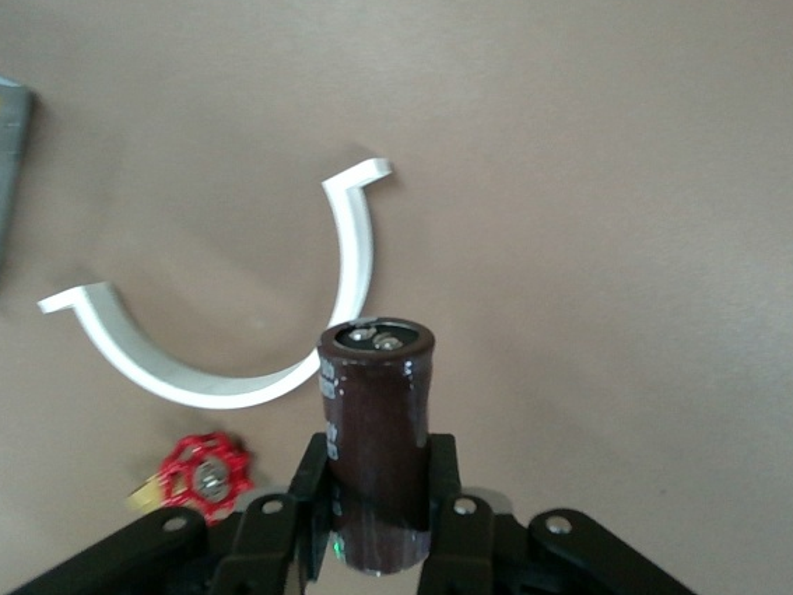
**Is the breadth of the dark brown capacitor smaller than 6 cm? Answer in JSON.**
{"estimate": true}

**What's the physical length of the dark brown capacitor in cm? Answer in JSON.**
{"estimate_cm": 6.6}

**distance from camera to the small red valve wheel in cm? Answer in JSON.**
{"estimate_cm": 28.3}

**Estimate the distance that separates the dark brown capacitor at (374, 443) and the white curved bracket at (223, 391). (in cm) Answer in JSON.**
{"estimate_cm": 18.2}

